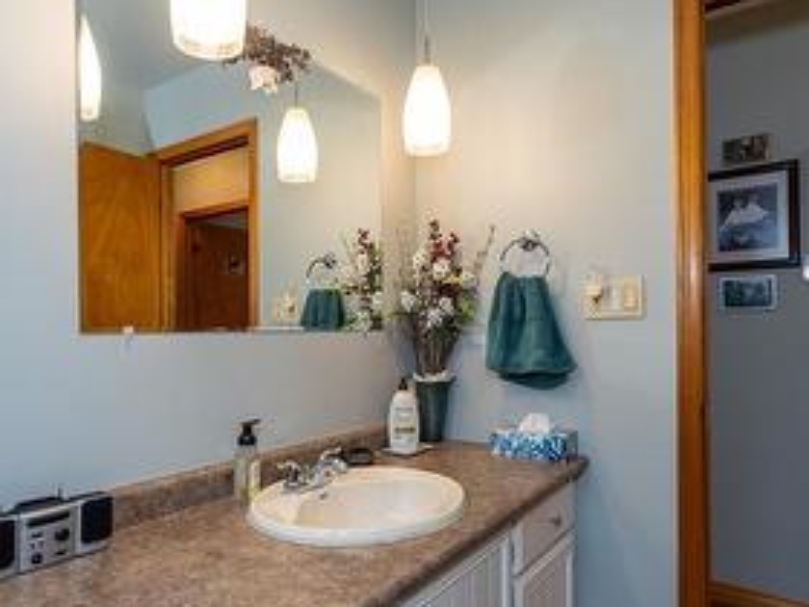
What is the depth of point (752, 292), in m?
2.437
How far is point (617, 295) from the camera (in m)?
1.739
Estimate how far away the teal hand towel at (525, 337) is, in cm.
181.4
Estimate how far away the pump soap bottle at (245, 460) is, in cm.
141.4
